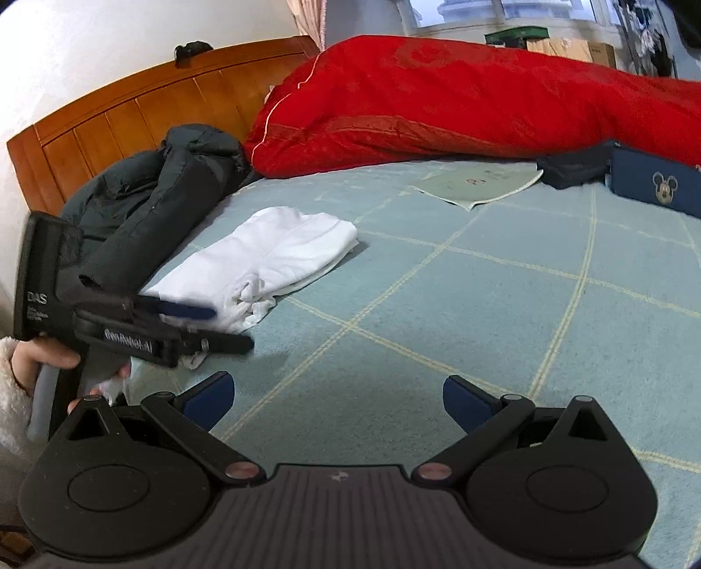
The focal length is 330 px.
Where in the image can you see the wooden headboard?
(109, 114)

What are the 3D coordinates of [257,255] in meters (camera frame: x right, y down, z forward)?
(-0.098, -0.055, 0.378)

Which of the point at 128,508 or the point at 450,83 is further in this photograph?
the point at 450,83

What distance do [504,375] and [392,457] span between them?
9.3 cm

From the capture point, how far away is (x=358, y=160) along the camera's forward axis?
2.346 feet

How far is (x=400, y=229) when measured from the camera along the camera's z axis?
1.352 feet

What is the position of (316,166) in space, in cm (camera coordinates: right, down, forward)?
(-5.8, -34.0, 77.1)

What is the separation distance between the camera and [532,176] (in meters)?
0.455

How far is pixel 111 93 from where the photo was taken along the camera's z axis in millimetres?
748

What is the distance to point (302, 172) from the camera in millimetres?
807

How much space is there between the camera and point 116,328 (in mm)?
159

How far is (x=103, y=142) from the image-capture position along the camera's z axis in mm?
773

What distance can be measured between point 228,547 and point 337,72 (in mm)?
1104

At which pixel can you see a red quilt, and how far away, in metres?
(482, 101), 0.559 metres

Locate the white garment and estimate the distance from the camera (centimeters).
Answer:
(272, 258), 35.9 centimeters

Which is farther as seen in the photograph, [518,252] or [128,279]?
[128,279]

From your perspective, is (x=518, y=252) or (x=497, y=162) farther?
(x=497, y=162)

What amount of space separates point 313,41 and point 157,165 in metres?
1.238

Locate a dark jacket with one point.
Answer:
(145, 197)

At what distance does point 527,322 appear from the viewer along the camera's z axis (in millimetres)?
226

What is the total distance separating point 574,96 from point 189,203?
822mm
